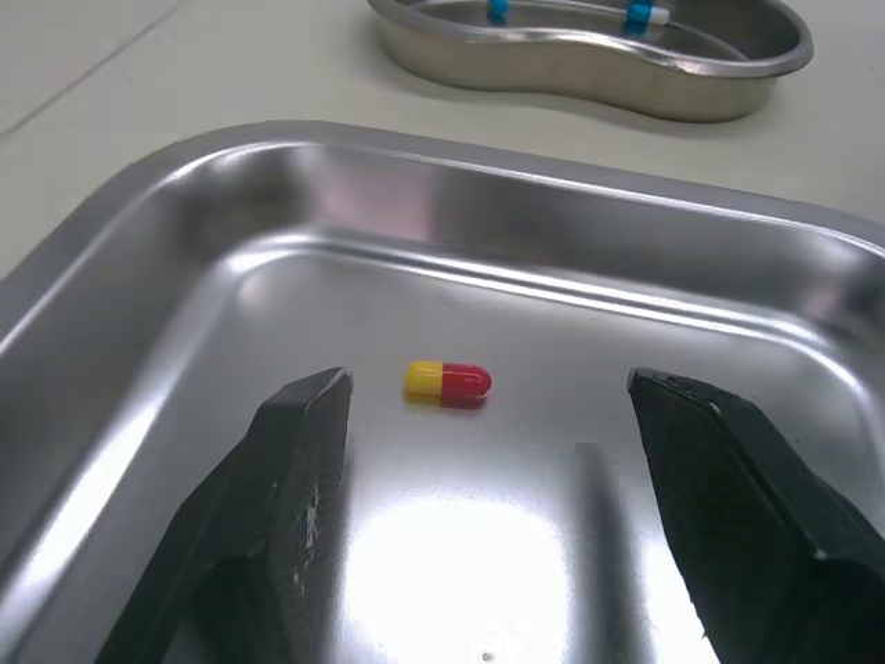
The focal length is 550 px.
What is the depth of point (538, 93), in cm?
21.4
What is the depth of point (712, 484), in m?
0.075
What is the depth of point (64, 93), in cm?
19.8
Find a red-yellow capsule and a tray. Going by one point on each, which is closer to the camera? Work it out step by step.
Red-yellow capsule: pixel (447, 381), depth ≈ 11.8 cm
Tray: pixel (708, 65), depth ≈ 19.0 cm
Compare the depths: 11.8 < 19.0
Closer: red-yellow capsule
